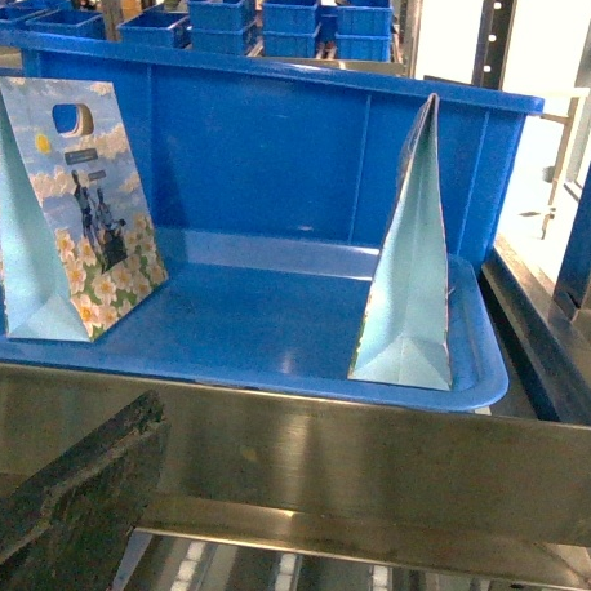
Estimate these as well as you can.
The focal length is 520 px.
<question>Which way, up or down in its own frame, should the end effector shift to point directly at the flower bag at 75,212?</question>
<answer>Go down.</answer>
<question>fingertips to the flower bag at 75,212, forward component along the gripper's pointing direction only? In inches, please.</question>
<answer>Close to 8.9 in.</answer>
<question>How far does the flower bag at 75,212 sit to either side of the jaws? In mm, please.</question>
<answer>It comes to 175 mm left.</answer>
